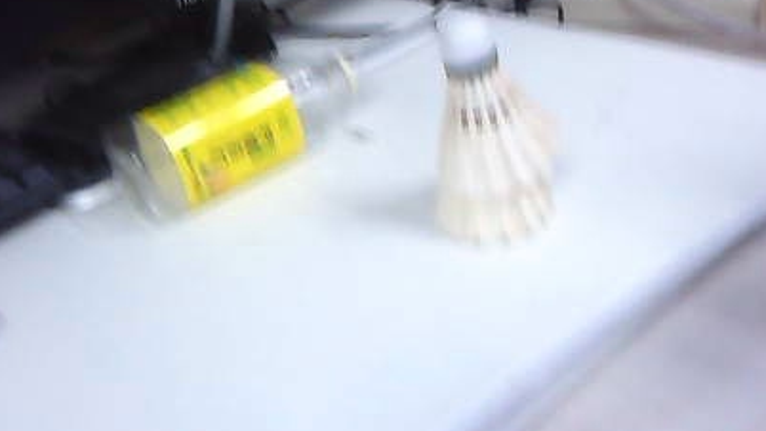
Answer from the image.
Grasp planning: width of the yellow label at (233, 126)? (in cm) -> 8.1 cm
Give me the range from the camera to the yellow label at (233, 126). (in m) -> 0.504 m
